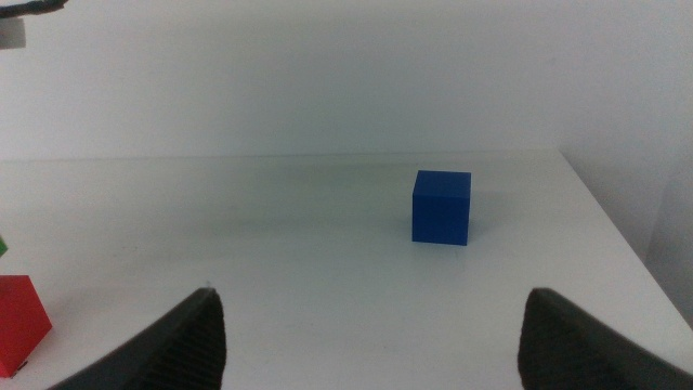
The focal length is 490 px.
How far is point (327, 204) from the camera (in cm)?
53.0
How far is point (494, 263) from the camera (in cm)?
42.5
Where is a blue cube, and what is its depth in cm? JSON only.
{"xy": [442, 208], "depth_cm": 43.2}
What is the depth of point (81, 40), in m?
0.61
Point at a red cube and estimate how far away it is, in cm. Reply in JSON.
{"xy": [20, 322], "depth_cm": 33.8}
